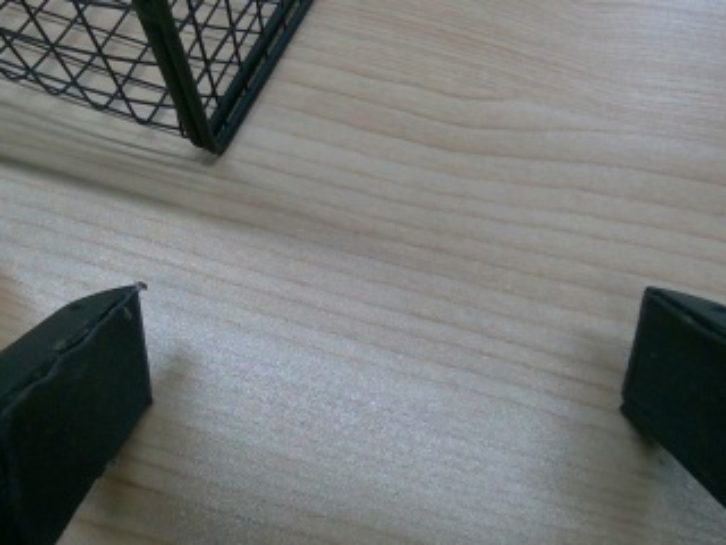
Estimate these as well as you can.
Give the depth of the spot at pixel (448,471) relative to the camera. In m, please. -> 0.090 meters
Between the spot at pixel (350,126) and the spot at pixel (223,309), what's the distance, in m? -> 0.058 meters
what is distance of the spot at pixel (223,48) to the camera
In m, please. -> 0.138 meters
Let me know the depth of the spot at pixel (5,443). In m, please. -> 0.052 meters
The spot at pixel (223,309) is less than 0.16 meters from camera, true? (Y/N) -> Y
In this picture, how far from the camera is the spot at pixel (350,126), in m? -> 0.127 meters
